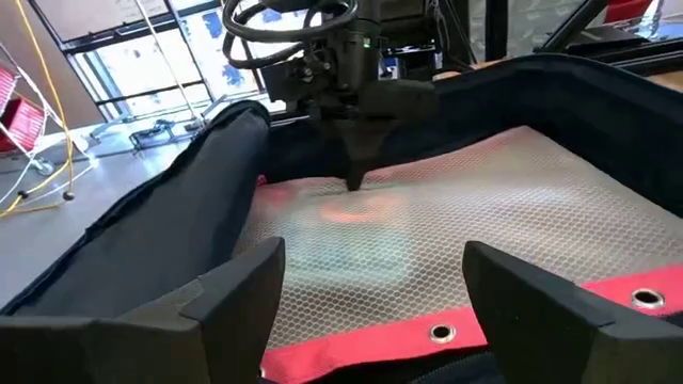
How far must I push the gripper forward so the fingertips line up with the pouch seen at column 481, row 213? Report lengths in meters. 0.164 m
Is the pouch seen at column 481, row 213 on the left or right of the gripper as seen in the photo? right
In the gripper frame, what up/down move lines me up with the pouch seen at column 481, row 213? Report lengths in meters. down by 0.055 m
